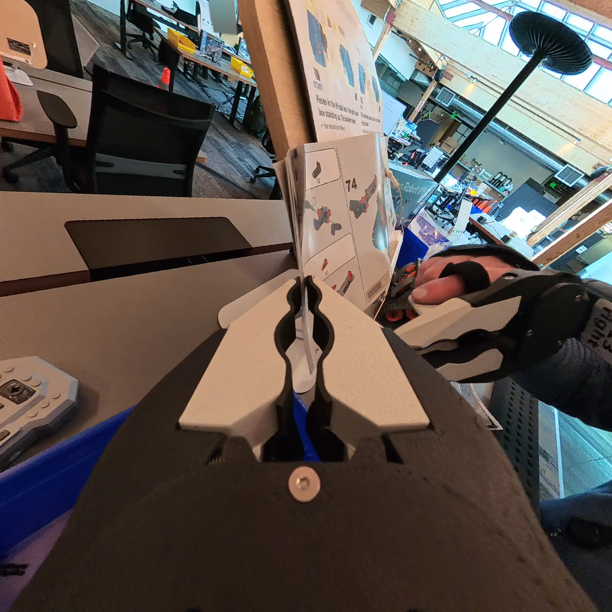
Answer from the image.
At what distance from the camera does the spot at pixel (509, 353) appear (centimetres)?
20.4 cm
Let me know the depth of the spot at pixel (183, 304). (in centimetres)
34.6 cm
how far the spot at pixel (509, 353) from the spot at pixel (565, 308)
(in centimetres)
4.9 cm
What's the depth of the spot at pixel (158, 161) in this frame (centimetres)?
126.5 cm
